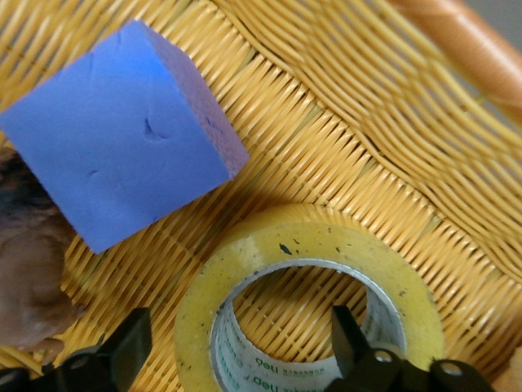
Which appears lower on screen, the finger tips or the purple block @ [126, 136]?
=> the finger tips
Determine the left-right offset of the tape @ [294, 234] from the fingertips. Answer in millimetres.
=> 23 millimetres right
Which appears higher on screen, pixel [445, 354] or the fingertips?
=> the fingertips
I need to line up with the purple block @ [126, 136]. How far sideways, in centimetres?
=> 3.5 centimetres left
